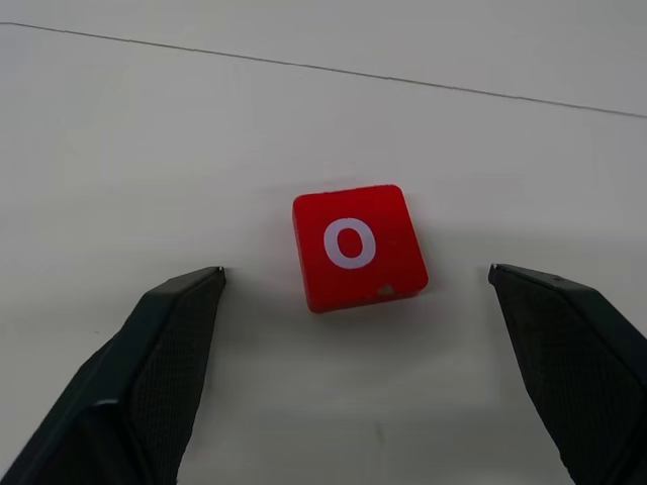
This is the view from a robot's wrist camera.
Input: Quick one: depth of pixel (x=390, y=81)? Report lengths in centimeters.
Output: Depth: 14.9cm.
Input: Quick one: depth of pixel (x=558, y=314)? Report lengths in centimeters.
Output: Depth: 7.5cm.
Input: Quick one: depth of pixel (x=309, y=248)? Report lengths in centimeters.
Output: Depth: 10.4cm.
